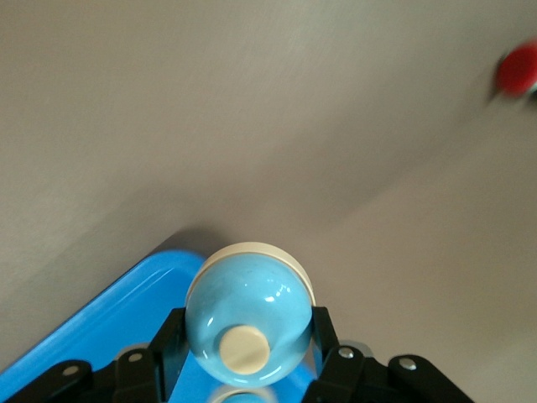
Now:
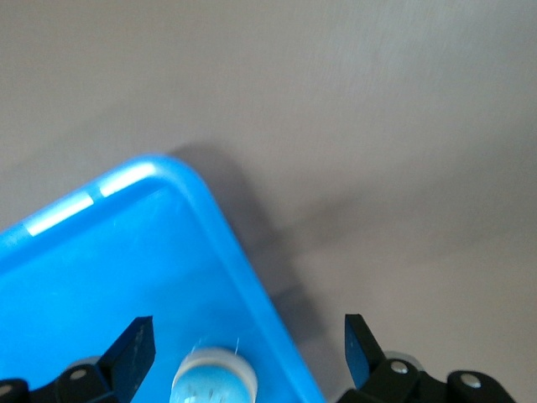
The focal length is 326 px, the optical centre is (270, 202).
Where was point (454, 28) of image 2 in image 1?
[352, 119]
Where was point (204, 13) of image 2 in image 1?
[172, 138]
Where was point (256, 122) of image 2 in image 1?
[228, 208]
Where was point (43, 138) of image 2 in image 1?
[50, 256]
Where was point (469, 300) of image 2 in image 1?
[402, 292]
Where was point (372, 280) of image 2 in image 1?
[336, 297]
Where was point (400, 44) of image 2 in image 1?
[320, 135]
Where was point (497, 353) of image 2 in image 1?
[427, 321]
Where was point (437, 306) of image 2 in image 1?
[383, 302]
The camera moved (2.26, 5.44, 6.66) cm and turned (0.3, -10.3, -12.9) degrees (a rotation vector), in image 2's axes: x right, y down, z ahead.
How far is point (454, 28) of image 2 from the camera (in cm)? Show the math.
In image 1: (352, 119)
Lens distortion: small
Corrected for the turn = (352, 119) rotated by (-0.3, 10.3, 12.9) degrees = (435, 144)
Disparity in y = 144 - 28 = 116 px
Pixels from centre = 144 - 202 = -58 px
Depth = (focal length * move down - pixels from centre * move ahead) / disparity = (326 * 5.44 - (-58) * 6.66) / 116 = (1773.44 - (-386.28)) / 116 = 2159.72 / 116 = 18.6 cm
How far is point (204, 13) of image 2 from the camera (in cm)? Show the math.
In image 1: (172, 138)
Lens distortion: small
Corrected for the turn = (172, 138) rotated by (-0.3, 10.3, 12.9) degrees = (249, 129)
Disparity in y = 129 - 13 = 116 px
Pixels from centre = 129 - 202 = -73 px
Depth = (focal length * move down - pixels from centre * move ahead) / disparity = (326 * 5.44 - (-73) * 6.66) / 116 = (1773.44 - (-486.18)) / 116 = 2259.62 / 116 = 19.5 cm
